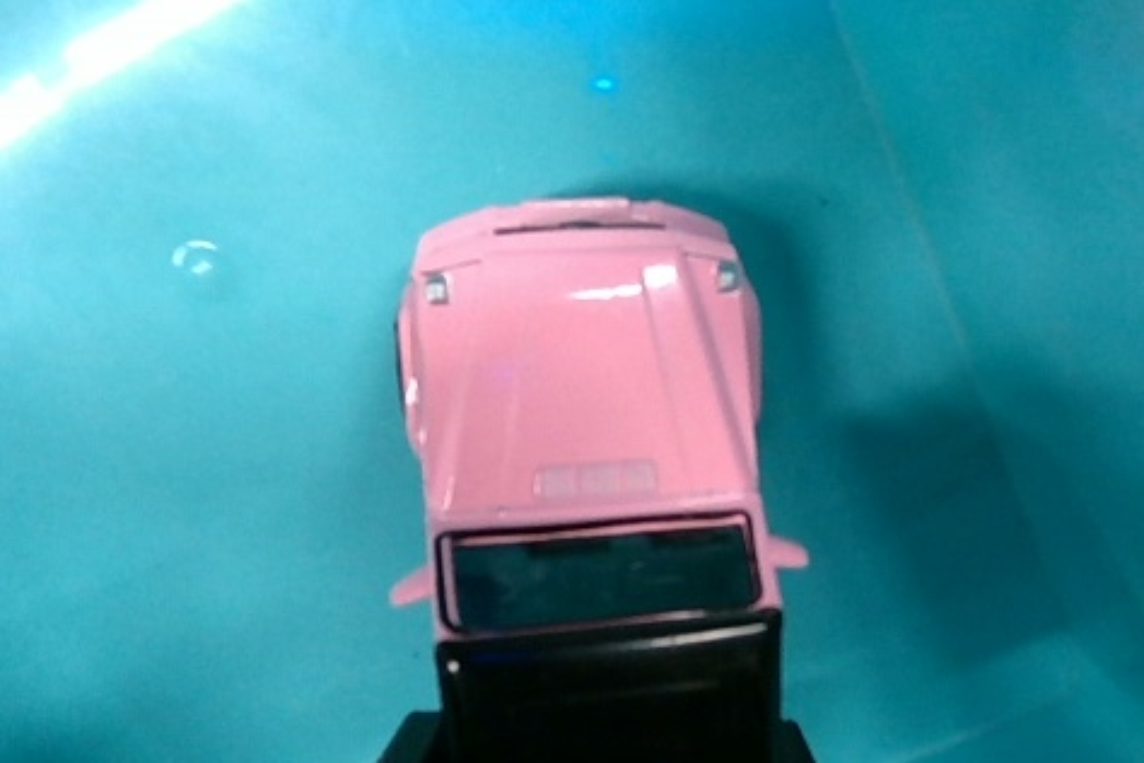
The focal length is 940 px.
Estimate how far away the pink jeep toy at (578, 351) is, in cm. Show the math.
Physical size ≈ 6.4 cm
Endpoints: (566, 202), (602, 620)
Apparent size = √((602 - 566)² + (620 - 202)²) = 420 px
Distance = focal length · physical size / apparent size = 940 · 6.4 / 420 = 14.3 cm
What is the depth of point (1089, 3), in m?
0.098
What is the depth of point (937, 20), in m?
0.128
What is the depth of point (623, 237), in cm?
13.9
